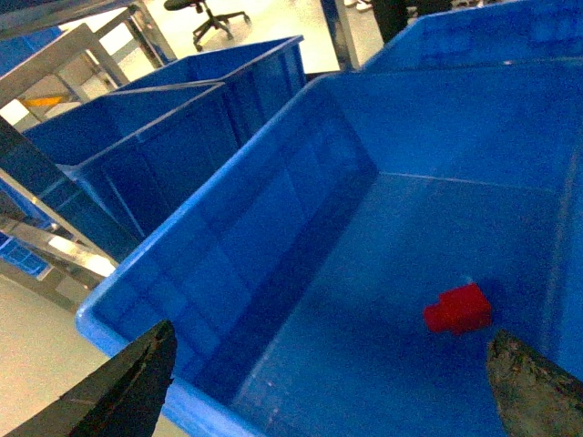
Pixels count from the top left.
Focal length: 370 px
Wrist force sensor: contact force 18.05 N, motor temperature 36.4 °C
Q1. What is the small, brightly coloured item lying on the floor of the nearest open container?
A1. A small red block-like object.

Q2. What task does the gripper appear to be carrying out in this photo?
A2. The gripper appears to be reaching into a blue bin to pick up a small red object.

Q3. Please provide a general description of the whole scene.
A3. The photo looks down into an open blue bin that holds a single small red object, with two dark gripper fingers visible at the lower edge. Further blue bins stand around it. An office chair base is visible in the background near the top.

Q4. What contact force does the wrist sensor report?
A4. 18.05 N

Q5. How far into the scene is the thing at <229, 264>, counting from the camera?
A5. around 16.1in

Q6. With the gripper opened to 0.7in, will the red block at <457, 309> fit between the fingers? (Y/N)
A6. N

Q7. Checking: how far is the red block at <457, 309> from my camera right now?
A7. around 13.7in

